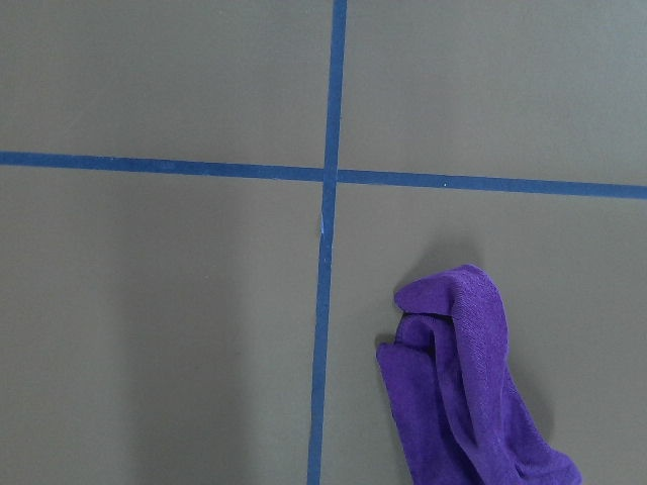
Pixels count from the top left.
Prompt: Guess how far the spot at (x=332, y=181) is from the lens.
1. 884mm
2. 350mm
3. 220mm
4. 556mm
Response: 2

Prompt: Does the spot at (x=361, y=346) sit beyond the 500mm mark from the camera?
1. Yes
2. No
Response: 2

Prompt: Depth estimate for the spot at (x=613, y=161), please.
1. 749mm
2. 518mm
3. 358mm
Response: 3

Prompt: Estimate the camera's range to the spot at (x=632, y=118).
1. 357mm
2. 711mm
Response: 1

